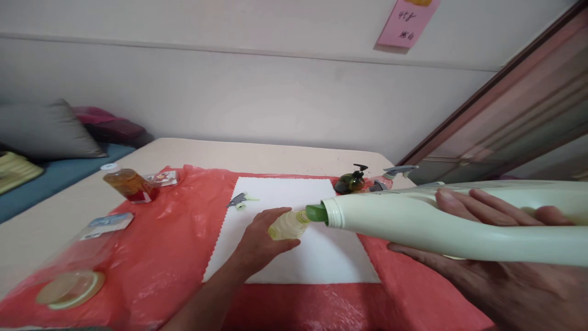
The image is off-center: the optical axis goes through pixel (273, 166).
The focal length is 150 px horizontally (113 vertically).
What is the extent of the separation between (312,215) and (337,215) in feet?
0.170

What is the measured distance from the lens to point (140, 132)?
731 mm

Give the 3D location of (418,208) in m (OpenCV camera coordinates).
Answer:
(0.154, 0.059, 0.154)

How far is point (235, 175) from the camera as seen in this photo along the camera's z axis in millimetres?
581

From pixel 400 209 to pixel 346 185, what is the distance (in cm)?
38.7

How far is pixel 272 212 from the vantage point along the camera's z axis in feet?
0.883

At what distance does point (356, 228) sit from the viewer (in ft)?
0.636

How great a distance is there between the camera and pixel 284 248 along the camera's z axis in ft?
0.759

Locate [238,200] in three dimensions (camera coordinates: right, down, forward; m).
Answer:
(-0.110, 0.147, 0.469)

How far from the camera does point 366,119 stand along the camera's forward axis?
29.85 inches

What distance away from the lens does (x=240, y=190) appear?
0.517m

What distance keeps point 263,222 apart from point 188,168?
0.458 m

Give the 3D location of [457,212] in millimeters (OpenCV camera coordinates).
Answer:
(174, 59, 137)

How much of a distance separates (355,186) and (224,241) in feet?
1.532

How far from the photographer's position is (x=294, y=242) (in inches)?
9.75

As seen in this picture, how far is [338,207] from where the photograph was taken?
0.687 ft

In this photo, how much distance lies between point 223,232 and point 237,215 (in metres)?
0.068
